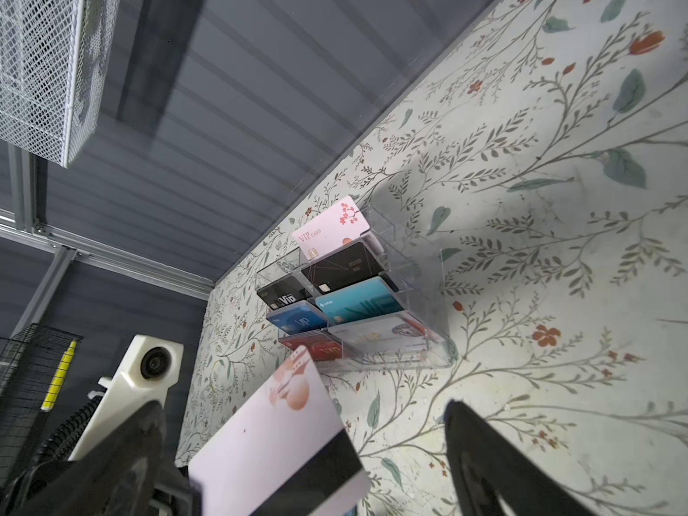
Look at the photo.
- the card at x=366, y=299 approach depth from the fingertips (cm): 15
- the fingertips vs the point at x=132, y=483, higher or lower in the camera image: higher
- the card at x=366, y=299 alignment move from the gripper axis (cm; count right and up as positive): (5, -6)
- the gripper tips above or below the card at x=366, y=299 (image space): below
